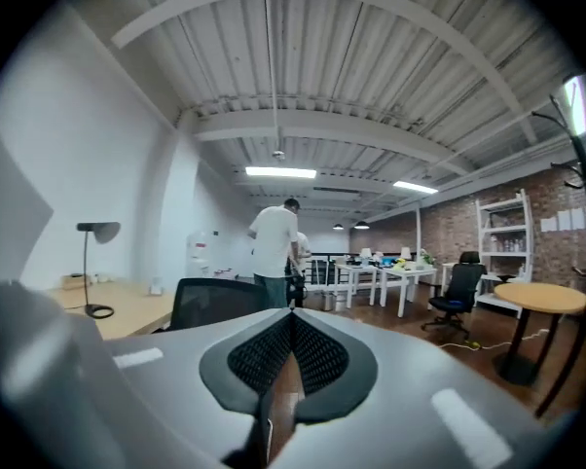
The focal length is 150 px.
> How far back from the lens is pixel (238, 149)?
255 centimetres
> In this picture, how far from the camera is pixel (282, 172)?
237 centimetres
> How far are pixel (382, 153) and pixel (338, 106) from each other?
143 centimetres
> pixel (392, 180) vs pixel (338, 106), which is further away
Pixel (392, 180)
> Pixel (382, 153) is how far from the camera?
241 centimetres
